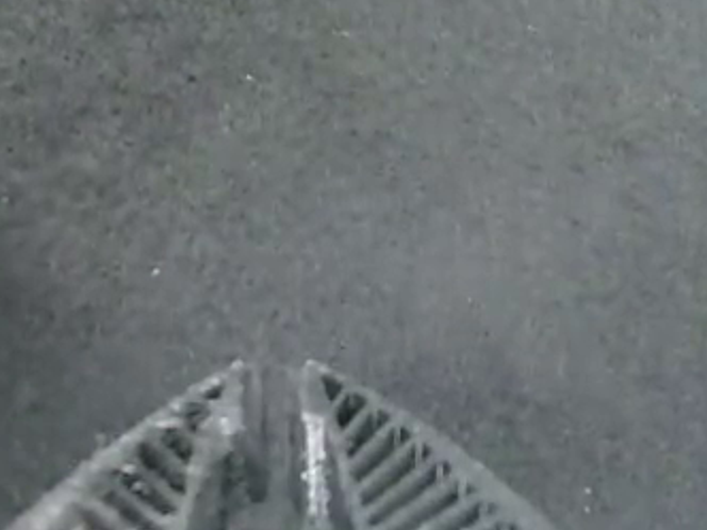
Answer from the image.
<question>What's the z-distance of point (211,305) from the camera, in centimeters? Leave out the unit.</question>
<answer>17.3</answer>
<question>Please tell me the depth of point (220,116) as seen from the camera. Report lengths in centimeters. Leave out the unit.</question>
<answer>18.4</answer>
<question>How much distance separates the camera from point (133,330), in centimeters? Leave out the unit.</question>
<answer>16.8</answer>
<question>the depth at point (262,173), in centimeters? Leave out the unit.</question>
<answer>18.3</answer>
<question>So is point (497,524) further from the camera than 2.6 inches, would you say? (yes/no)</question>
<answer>Yes</answer>
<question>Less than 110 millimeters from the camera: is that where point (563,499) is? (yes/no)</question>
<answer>No</answer>
